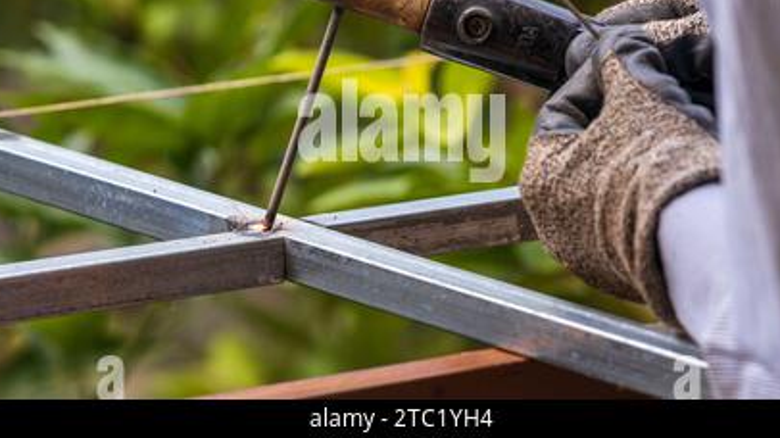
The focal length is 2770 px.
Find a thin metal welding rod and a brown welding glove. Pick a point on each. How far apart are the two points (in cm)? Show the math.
Thin metal welding rod: pixel (302, 118), depth ≈ 124.6 cm
Brown welding glove: pixel (617, 164), depth ≈ 113.1 cm
Difference across the image ≈ 13.4 cm
Depth difference = 124.6 - 113.1 = 11.5 cm
Distance = √(difference across the image² + depth difference²) = √(13.4² + 11.5²) = 17.7 cm
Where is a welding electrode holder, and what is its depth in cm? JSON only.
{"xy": [438, 8], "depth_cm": 123.2}
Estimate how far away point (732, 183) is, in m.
1.038
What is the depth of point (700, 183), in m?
1.097
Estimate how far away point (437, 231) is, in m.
1.365
